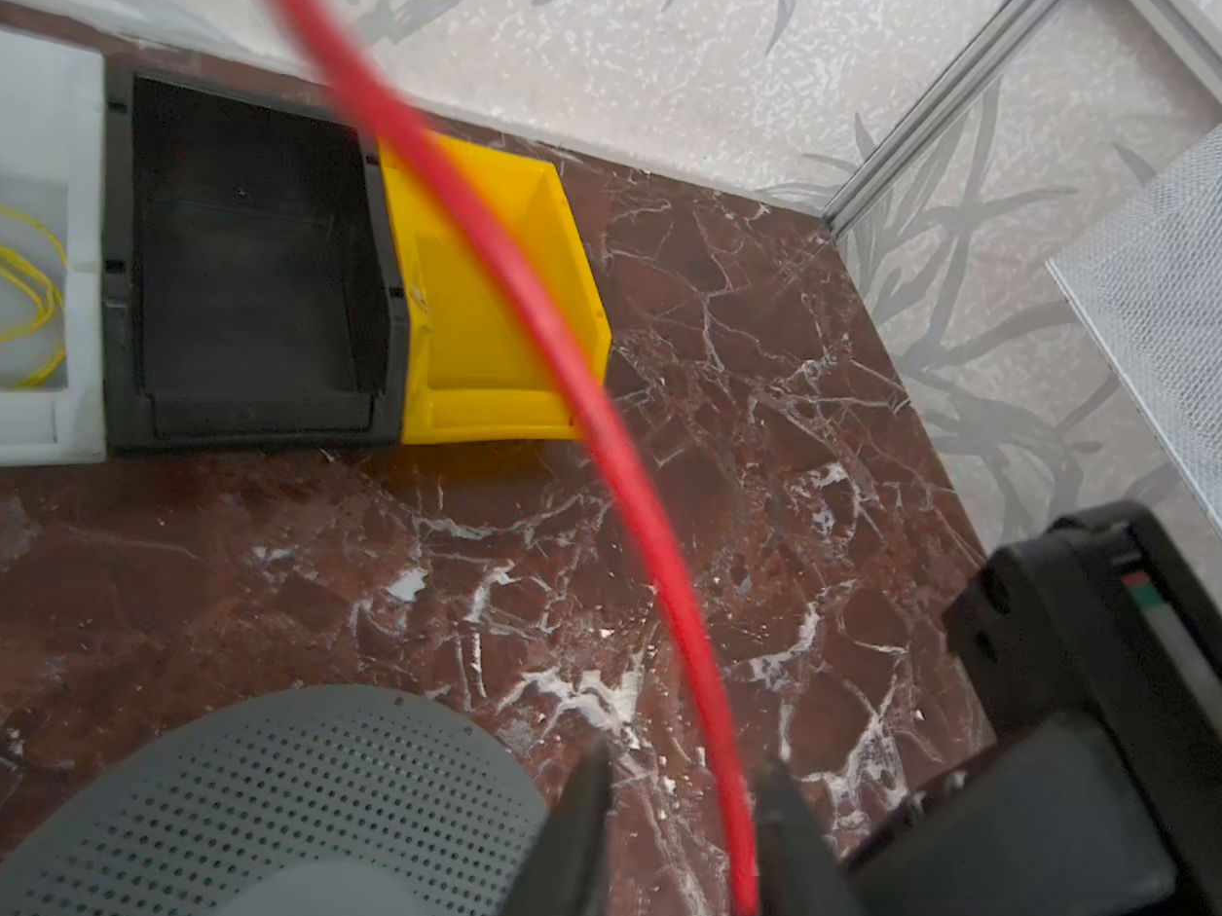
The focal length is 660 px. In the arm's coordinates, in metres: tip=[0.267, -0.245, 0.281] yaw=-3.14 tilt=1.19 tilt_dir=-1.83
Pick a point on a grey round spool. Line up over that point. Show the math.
Grey round spool: at (337, 807)
Going straight down, the gripper lands at: (355, 897)
Error right in the picture ~ -0.014 m
Error up in the picture ~ 0.026 m
Picture right, in the arm's axes = (cos(yaw), sin(yaw)) = (cos(-3.14), sin(-3.14)) = (-1.000, -0.002)
Picture up, in the arm's axes = (-sin(yaw), cos(yaw)) = (0.002, -1.000)
Move = error right * picture right + error up * picture up = -0.014 * (-1.000, -0.002) + 0.026 * (0.002, -1.000) = (0.014, -0.026) m
Goal = tip + move = (0.267, -0.245) + (0.014, -0.026) = (0.281, -0.271) m
Length of the move = sqrt(0.014**2 + (-0.026)**2) = 0.030 m
Already lined up (within 0.02 m)? 0.030 >= 0.02, so no
